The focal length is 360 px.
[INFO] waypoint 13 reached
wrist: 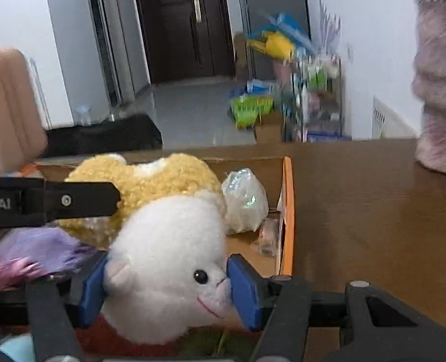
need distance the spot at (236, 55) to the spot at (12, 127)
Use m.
3.99 meters

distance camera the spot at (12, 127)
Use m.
0.51 meters

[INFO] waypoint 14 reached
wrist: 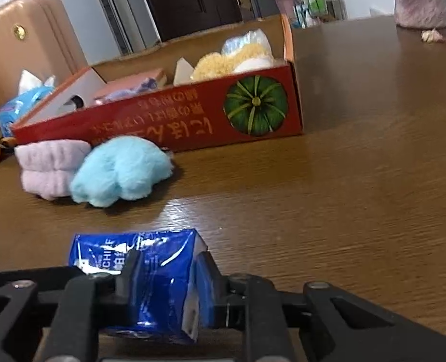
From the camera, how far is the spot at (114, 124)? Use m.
0.35 meters

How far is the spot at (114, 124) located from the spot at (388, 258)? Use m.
0.28 meters

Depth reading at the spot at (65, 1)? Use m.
2.50 meters

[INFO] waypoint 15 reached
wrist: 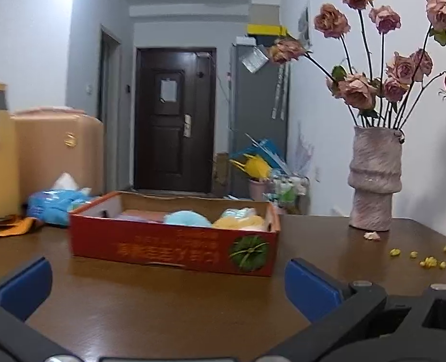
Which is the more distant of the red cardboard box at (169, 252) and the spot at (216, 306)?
the red cardboard box at (169, 252)

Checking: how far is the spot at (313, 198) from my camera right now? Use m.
2.24 meters

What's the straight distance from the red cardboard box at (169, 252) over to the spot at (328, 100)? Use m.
1.68 meters

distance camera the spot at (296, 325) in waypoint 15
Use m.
0.38 meters

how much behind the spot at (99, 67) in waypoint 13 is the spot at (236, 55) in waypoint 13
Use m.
0.96 meters

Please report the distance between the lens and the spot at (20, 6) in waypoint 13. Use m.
2.25 meters

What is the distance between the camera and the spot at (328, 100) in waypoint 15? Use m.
1.95 meters

